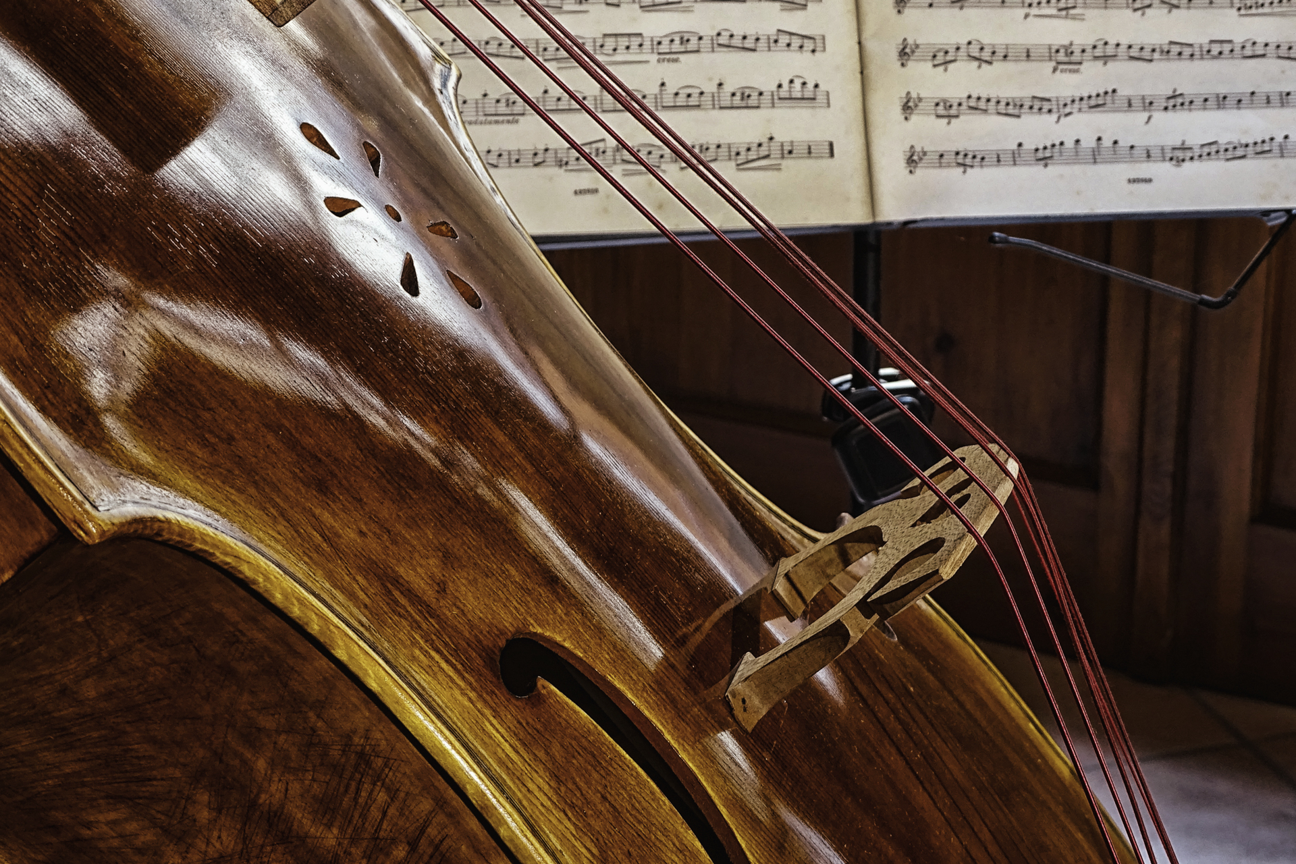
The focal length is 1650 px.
Prompt: Work out how far the spot at pixel (265, 304) is from the flower-shaped cutout at (393, 214). [inches]
Response: 2.3 inches

Prompt: Find the distance between the spot at pixel (414, 650) and the camera. [inches]
Response: 18.0 inches

Prompt: In this picture, how far from the camera is the spot at pixel (570, 462)? [inches]
Response: 20.0 inches

Prompt: How far back from the lens is the spot at pixel (15, 358)? [inches]
Response: 16.3 inches

Prompt: Is the flower-shaped cutout out past 8 inches from the camera? (Y/N)
Response: Y

Prompt: Depth to the spot at pixel (265, 304), please. [inches]
Response: 18.1 inches

